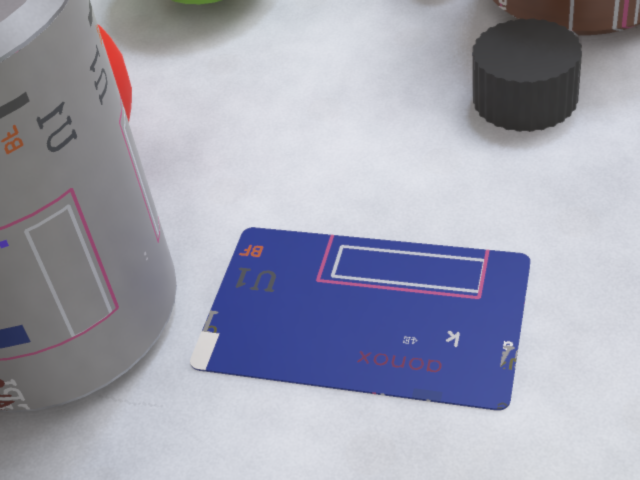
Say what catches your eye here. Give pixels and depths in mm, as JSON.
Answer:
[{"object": "cap", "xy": [526, 74], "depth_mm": 320}]

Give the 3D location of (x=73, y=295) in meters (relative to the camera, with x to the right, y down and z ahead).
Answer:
(-0.059, 0.013, 0.249)

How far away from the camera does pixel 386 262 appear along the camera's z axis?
0.976 feet

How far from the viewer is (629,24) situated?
1.161ft

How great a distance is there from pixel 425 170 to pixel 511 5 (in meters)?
0.080

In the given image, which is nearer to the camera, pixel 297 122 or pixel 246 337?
pixel 246 337

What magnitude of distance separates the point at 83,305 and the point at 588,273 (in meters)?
0.137

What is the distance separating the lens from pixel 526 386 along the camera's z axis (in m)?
0.263

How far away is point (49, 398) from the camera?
0.879ft

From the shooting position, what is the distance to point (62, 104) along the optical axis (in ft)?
0.728

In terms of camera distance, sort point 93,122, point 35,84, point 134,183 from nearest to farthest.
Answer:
point 35,84 < point 93,122 < point 134,183

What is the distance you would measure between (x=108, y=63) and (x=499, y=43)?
140mm

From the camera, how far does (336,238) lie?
1.005ft

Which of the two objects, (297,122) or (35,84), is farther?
(297,122)

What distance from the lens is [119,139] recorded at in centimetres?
24.8

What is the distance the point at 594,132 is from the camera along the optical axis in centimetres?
32.7

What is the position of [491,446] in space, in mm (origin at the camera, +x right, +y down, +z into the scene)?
(42, 50, 252)

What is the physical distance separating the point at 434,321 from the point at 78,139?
10.8 centimetres
